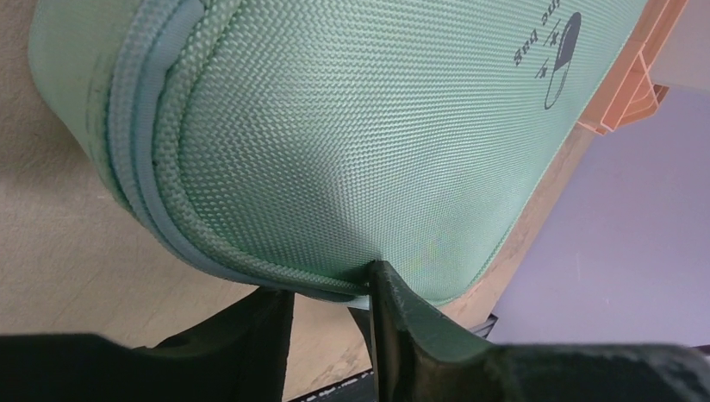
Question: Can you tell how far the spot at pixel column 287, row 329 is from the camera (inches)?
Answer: ~4.9 inches

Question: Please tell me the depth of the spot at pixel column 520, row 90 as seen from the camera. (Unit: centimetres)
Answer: ~15.8 centimetres

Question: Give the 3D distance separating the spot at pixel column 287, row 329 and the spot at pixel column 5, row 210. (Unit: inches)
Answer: ~4.3 inches

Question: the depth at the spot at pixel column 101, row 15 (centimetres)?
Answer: ~7.2 centimetres

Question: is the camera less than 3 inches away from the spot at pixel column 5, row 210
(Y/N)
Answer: N

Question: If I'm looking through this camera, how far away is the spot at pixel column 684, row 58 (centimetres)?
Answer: ~38.4 centimetres

